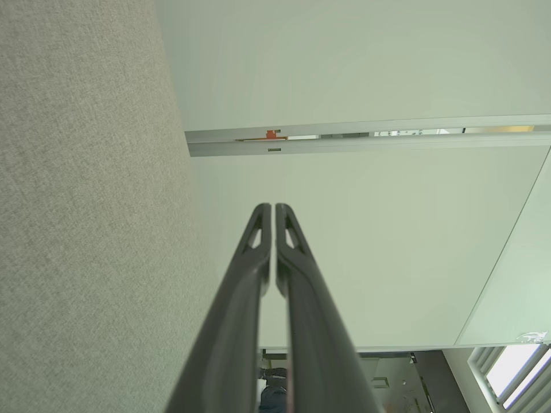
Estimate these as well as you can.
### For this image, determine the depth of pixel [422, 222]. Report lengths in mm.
~873 mm

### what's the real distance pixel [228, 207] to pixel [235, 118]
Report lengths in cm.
~27.8 cm

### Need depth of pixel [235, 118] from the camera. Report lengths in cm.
~70.5 cm

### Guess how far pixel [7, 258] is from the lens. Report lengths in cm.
~13.9 cm

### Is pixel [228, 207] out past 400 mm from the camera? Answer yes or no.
yes

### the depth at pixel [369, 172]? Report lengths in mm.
~784 mm

